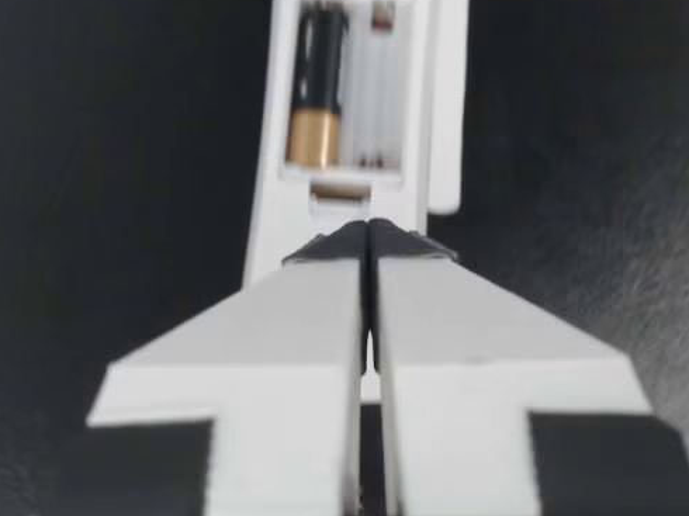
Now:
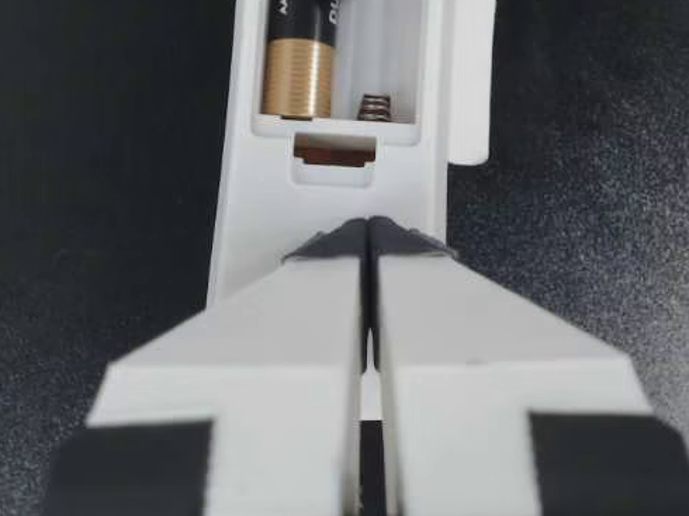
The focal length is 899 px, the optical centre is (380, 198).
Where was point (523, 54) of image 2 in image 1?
[487, 130]
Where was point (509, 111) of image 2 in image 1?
[477, 173]
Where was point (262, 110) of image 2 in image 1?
[286, 160]
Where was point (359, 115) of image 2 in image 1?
[360, 172]
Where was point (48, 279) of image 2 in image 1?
[115, 302]
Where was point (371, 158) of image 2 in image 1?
[368, 197]
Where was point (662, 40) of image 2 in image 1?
[594, 119]
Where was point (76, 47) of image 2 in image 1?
[143, 125]
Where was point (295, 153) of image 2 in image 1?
[311, 194]
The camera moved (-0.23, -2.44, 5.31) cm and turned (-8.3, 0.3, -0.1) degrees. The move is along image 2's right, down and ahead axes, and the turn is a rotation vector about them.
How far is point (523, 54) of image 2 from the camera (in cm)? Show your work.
Same point in image 1: (487, 130)
Lens distortion: small
With the camera's turn undone = (487, 130) rotated by (8.3, -0.3, 0.1) degrees = (485, -3)
Shift in y = -3 - 54 = -57 px
Pixels from centre = -3 - 198 = -201 px
Depth = (focal length * move down - pixels from centre * move ahead) / shift = (899 * (-2.44) - (-201) * 5.31) / (-57) = (-2193.56 - (-1067.31)) / (-57) = -1126.25 / (-57) = 19.8 cm
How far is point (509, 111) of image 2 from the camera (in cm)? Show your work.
Same point in image 1: (477, 173)
Lens distortion: small
With the camera's turn undone = (477, 173) rotated by (8.3, -0.3, 0.1) degrees = (474, 41)
Shift in y = 41 - 111 = -70 px
Pixels from centre = 41 - 198 = -157 px
Depth = (focal length * move down - pixels from centre * move ahead) / shift = (899 * (-2.44) - (-157) * 5.31) / (-70) = (-2193.56 - (-833.67)) / (-70) = -1359.89 / (-70) = 19.4 cm
